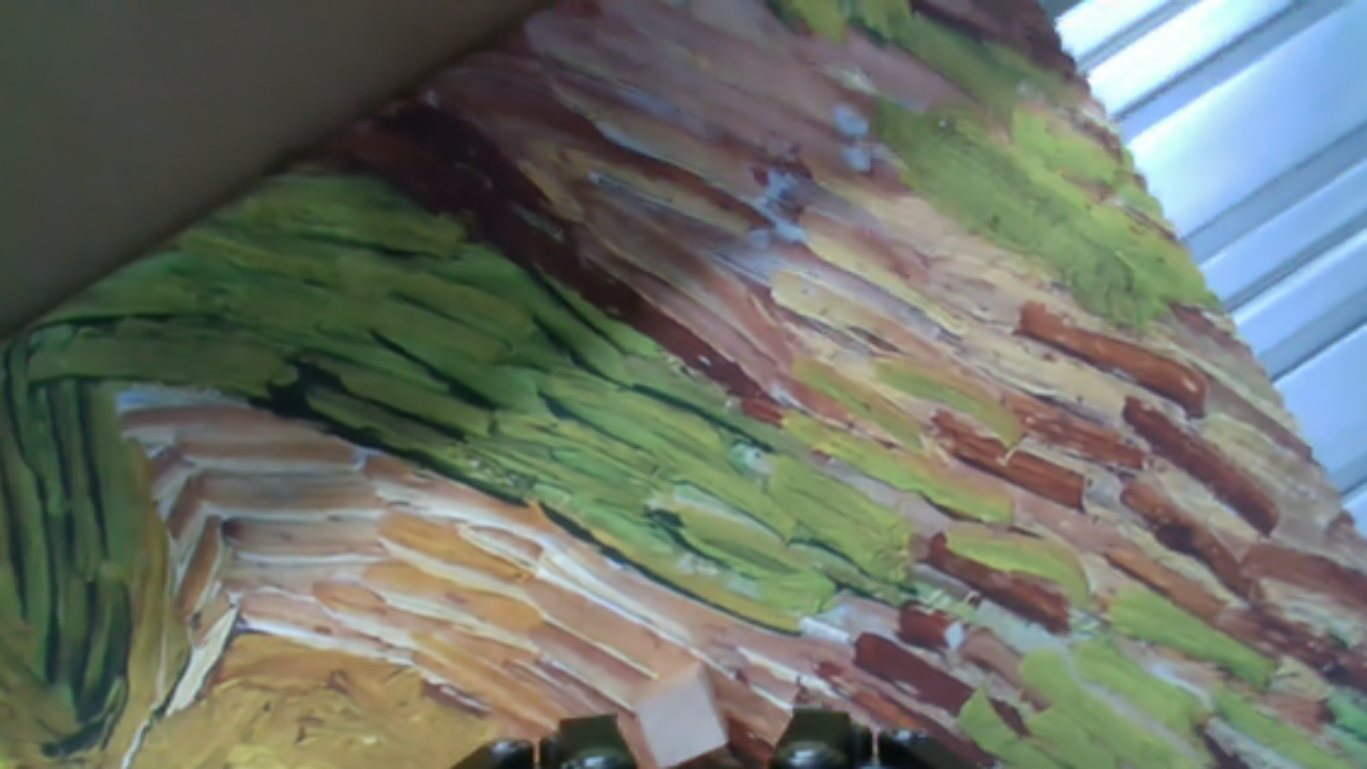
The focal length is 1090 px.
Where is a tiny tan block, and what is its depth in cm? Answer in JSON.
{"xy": [679, 716], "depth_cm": 29.2}
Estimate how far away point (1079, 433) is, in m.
0.31
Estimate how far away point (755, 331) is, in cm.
31.0
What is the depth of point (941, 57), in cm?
31.1
